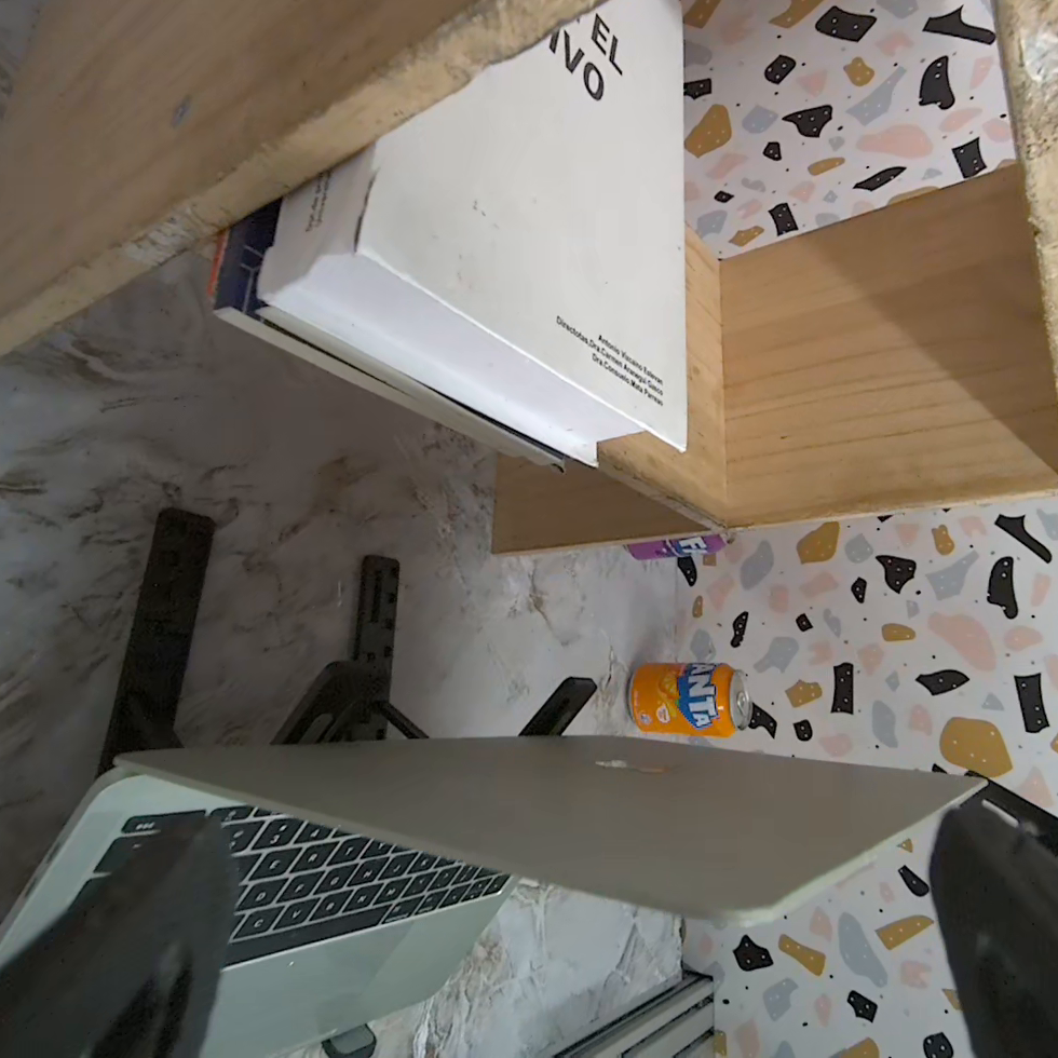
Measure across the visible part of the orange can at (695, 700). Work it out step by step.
Actual size ≈ 12.1 cm
Opposite edges: (628, 700), (750, 700)
Size in the image = 750 − 628 = 122 px
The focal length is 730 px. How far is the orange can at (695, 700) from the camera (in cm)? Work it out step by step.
Distance from the camera = focal length × actual size / size in the image = 730 × 12.1 / 122 = 72.4 cm
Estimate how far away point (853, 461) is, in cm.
45.6
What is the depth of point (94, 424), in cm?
37.5
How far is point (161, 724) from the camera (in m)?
0.37
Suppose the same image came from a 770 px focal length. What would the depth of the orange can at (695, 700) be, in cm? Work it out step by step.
Distance from the camera = focal length × actual size / size in the image = 770 × 12.1 / 122 = 76.4 cm
